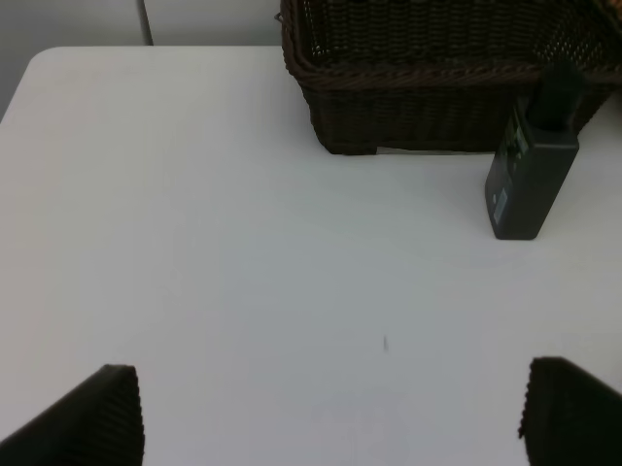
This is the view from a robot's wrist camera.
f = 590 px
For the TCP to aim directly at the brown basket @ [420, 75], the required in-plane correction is 7.9 cm to the right and 1.2 cm up.
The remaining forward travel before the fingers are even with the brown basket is 36.5 cm.
